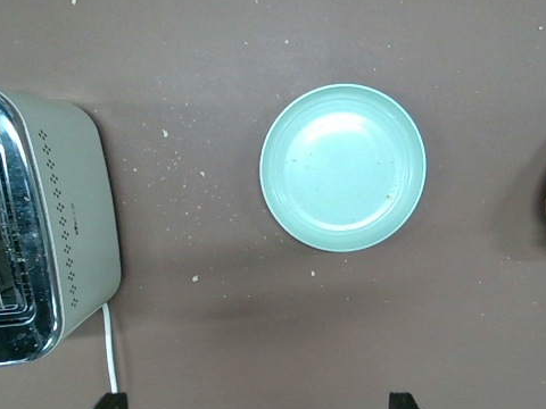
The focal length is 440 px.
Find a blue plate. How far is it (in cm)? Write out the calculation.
Pixel: (344, 156)
Opposite edges: (283, 227), (402, 108)
Apparent size = √((402 − 283)² + (227 − 108)²) = 168 px
True size ≈ 19.8 cm
Depth = focal length × true size ÷ apparent size = 440 × 19.8 ÷ 168 = 51.9 cm
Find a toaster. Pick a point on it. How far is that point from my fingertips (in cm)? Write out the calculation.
Where the fingertips would meet: pixel (260, 402), depth ≈ 16.4 cm
Toaster: pixel (13, 161), depth ≈ 35.8 cm
Ahead = object depth − fingertip depth = 35.8 − 16.4 = 19.4 cm
Right of the fingertips ≈ -21.5 cm
Down from the fingertips ≈ -12.3 cm
Total distance = √(ahead² + right² + down²) = √(19.4² + (-21.5)² + (-12.3)²) = 31.5 cm
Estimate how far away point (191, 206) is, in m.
0.55
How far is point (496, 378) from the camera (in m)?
0.61
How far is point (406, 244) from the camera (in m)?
0.57
